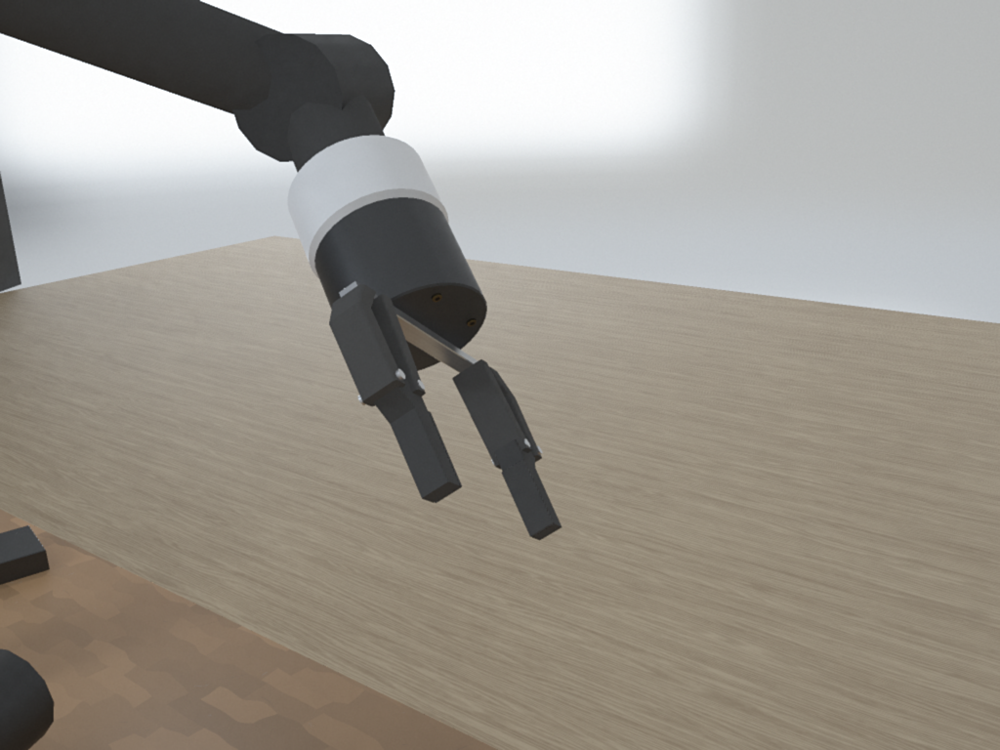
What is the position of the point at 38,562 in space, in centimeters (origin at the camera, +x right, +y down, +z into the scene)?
(-47.1, 19.2, 100.1)

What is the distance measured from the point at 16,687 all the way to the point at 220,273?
17.865 feet

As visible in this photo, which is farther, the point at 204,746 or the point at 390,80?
the point at 204,746

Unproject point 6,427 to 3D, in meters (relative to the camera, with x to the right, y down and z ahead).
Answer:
(-1.721, 0.182, 3.418)

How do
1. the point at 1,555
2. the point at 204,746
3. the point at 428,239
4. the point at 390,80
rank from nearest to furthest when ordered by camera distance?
the point at 428,239 < the point at 390,80 < the point at 204,746 < the point at 1,555

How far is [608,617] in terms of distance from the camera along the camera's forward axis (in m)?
2.145

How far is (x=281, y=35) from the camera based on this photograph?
0.500 metres

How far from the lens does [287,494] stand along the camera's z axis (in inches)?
110.58

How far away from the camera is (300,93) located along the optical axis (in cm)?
50.7

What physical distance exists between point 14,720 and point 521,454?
0.338 metres

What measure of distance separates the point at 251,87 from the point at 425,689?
160.9 cm

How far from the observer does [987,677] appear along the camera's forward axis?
1.901 m

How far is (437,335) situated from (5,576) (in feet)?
2.389

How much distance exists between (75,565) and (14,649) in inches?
5.95

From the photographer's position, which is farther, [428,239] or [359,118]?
[359,118]

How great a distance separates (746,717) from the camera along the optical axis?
5.944 feet

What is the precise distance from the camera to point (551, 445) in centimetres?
309.0

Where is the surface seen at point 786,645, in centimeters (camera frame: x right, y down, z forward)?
(59.2, 55.8, 202.5)

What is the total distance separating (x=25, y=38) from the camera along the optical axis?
0.481m

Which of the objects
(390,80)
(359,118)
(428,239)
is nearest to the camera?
(428,239)

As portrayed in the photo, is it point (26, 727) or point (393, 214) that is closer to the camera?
point (393, 214)

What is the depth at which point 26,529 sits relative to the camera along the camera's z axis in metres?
1.047

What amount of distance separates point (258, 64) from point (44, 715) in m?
0.396
